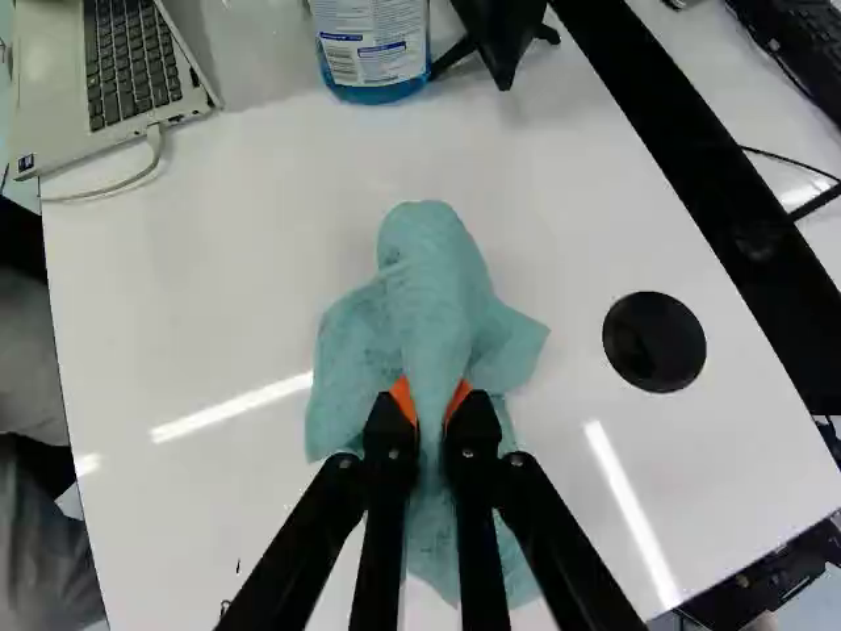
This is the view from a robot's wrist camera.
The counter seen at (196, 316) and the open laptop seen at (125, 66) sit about 30.2 cm from each other.
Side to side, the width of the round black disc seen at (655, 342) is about 9.0 cm.
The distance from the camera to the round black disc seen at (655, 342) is 26.8 cm.
